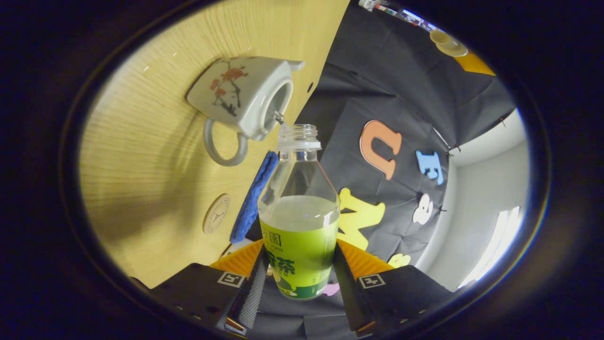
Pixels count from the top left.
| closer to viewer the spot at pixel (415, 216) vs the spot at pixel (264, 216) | The spot at pixel (264, 216). |
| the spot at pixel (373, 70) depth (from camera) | 58 cm. |
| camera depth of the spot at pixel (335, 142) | 71 cm. |
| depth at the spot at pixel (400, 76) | 53 cm. |
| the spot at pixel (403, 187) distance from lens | 79 cm. |
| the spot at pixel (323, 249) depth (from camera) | 10 cm. |
